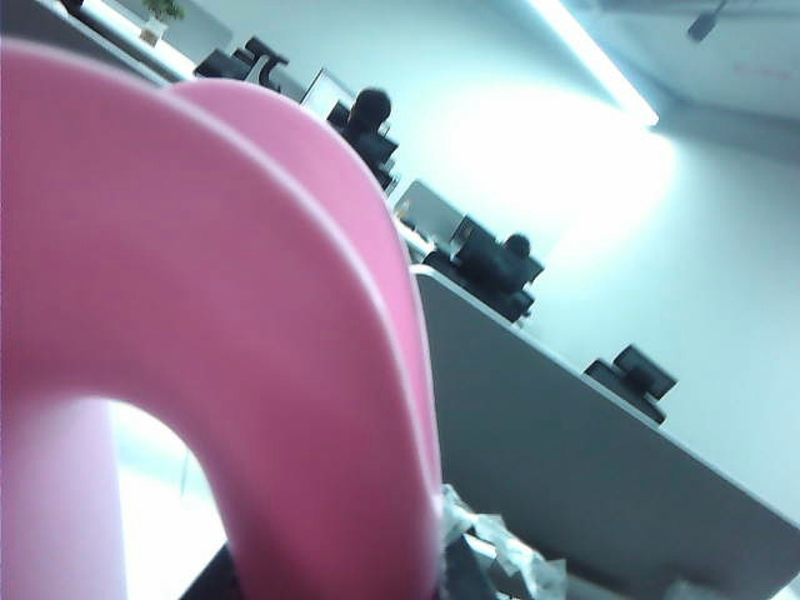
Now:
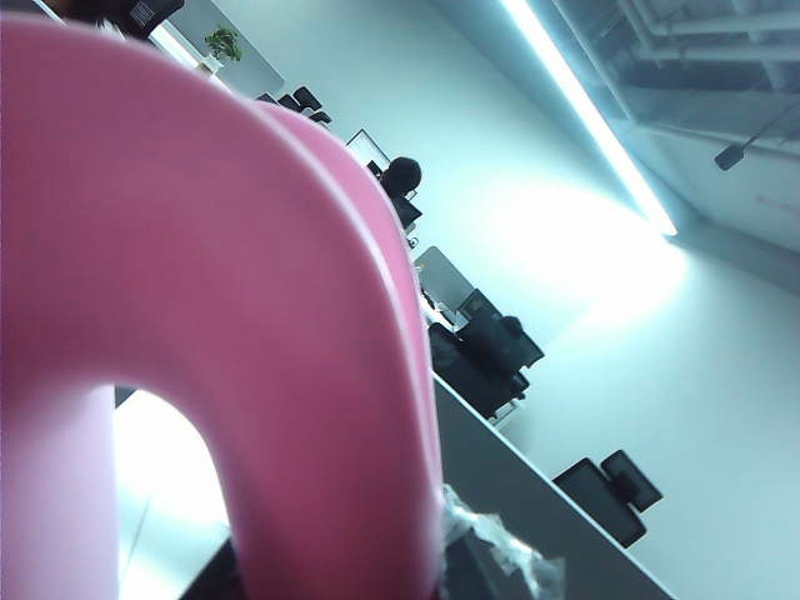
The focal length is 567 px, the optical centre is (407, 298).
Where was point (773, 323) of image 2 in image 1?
[766, 193]
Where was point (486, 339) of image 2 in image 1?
[485, 259]
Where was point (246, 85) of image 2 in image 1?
[195, 44]
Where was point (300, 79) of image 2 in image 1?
[249, 29]
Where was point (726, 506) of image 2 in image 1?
[742, 378]
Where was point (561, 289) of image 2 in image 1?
[551, 199]
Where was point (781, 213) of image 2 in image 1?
[761, 80]
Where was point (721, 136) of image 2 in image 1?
[691, 7]
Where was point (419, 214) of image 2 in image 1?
[395, 147]
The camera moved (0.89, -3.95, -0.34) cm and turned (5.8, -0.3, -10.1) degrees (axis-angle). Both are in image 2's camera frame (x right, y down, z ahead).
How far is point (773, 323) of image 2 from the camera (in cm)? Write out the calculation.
In image 1: (766, 193)
Lens distortion: small
With the camera's turn undone = (766, 193) rotated by (-5.8, 0.3, 10.1) degrees = (775, 315)
Parallax in y = 315 - 323 = -8 px, too small to triangulate
Estimated depth: about 298.2 cm
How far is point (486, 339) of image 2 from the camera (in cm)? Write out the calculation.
In image 1: (485, 259)
Lens distortion: small
With the camera's turn undone = (485, 259) rotated by (-5.8, 0.3, 10.1) degrees = (489, 331)
Parallax in y = 331 - 339 = -8 px, too small to triangulate
Estimated depth: about 231.8 cm
